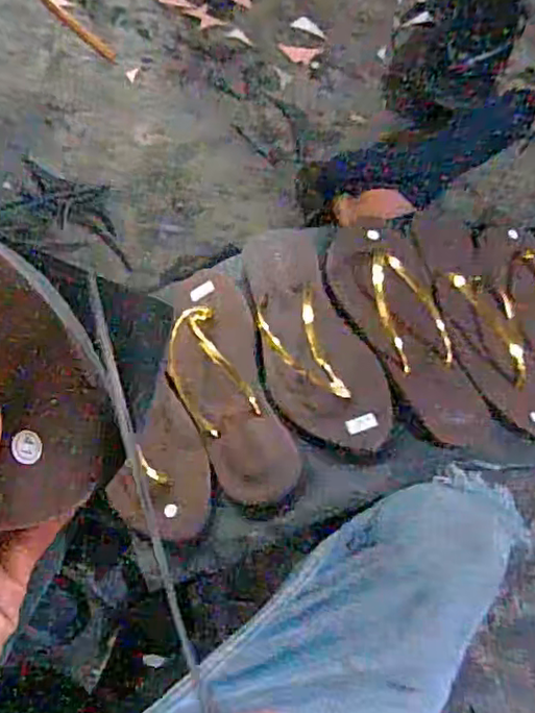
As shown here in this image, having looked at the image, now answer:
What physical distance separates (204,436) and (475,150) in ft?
1.553

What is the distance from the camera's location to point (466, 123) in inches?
31.74

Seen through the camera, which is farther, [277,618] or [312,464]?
[312,464]

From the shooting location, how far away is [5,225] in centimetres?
69.1

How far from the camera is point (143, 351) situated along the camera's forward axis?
0.604 meters

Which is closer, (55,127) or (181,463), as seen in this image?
(181,463)

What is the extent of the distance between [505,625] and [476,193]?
18.89 inches

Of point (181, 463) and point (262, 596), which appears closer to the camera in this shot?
point (262, 596)

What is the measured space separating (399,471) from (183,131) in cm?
49.1

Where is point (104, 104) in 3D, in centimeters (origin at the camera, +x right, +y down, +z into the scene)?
(-19.4, -29.4, 78.5)

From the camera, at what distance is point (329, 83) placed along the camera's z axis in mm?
839

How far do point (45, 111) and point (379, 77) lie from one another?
1.323ft

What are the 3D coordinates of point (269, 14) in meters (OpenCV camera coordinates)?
(-0.002, -0.420, 0.852)

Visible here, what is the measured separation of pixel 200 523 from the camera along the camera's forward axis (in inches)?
21.08

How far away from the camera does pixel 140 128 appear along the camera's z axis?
789 mm

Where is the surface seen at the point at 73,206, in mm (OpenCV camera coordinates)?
(-220, -166, 736)

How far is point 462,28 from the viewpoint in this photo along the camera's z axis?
88.0cm

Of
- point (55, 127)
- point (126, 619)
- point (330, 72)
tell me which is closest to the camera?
point (126, 619)

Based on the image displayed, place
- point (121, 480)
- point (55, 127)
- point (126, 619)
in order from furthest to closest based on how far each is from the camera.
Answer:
point (55, 127), point (121, 480), point (126, 619)

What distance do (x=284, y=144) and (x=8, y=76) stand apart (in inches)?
12.99

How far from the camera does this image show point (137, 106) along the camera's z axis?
31.28 inches

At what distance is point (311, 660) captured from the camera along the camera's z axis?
47.7cm

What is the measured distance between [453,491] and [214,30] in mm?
627
